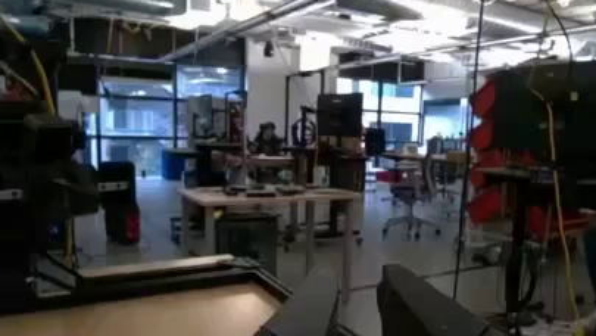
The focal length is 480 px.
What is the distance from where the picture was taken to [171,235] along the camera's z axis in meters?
4.433

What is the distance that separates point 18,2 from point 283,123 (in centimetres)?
314.2

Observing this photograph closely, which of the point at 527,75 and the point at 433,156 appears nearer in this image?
the point at 527,75

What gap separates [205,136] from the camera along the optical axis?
5556 millimetres

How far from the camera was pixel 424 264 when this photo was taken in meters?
4.047

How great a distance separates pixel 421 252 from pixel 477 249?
525 mm

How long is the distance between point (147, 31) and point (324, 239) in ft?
10.691

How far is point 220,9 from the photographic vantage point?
583.0 centimetres

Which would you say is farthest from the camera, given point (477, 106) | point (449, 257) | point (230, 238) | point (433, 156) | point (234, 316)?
point (433, 156)

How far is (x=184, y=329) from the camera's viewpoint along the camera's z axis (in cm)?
61.4

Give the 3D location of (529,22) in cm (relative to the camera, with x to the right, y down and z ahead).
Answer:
(275.5, -172.4, 570.8)

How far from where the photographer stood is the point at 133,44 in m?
5.752

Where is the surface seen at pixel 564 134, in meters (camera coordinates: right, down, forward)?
(1.221, -0.151, 2.158)

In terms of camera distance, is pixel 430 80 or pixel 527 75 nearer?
pixel 527 75

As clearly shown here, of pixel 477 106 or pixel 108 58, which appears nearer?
pixel 477 106

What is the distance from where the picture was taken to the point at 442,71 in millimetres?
5781

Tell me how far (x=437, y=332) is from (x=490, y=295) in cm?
370.0

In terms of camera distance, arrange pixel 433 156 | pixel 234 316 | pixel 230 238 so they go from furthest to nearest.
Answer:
pixel 433 156
pixel 230 238
pixel 234 316

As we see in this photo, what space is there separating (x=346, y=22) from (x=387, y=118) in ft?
4.199

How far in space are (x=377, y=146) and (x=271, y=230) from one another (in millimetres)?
2270

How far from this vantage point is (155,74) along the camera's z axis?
5739 millimetres

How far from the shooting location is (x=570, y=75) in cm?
216.3

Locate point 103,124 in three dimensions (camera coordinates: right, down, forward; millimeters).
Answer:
(-2237, -492, 5554)
